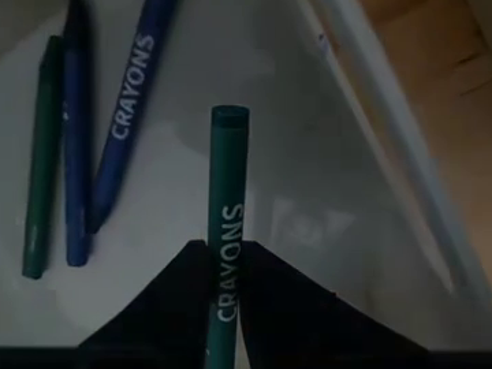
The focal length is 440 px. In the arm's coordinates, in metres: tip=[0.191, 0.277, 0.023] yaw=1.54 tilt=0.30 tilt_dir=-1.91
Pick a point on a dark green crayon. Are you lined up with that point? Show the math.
Dark green crayon: pixel (226, 248)
Where the gripper would land: (253, 221)
Gap right in the picture ≈ 0.001 m
Gap up in the picture ≈ 0.009 m (measured in the arm's xy plane; from this camera angle, the point appears below the landing spot)
Picture right, in the arm's axes = (cos(yaw), sin(yaw)) = (cos(1.54), sin(1.54)) = (0.031, 1.000)
Picture up, in the arm's axes = (-sin(yaw), cos(yaw)) = (-1.000, 0.031)
Move = gap right * picture right + gap up * picture up = 0.001 * (0.031, 1.000) + 0.009 * (-1.000, 0.031) = (-0.009, 0.001) m
Target = tip + move = (0.191, 0.277) + (-0.009, 0.001) = (0.182, 0.278) m
Length of the move = sqrt((-0.009)^2 + 0.001^2) = 0.009 m
Lined up (within 0.02 m)? 0.009 < 0.02, so yes
